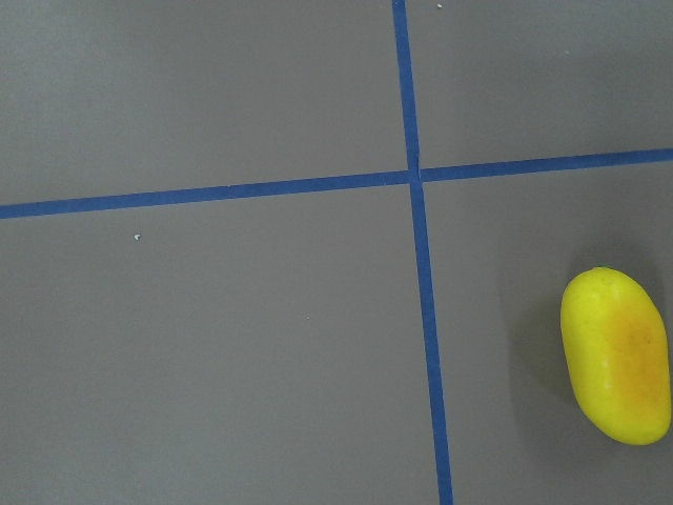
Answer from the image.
**Question:** how far away is point (476,452) from the camera in this shot
(Unit: m) Return JSON.
**Answer:** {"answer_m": 0.365}

**Question:** Where along the depth axis is point (212,429), counting from the camera? (Unit: m) Return JSON.
**Answer:** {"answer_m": 0.363}

**Question:** Estimate the true distance between point (625,488) and point (416,347). (Unit: m) Return JSON.
**Answer:** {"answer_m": 0.190}

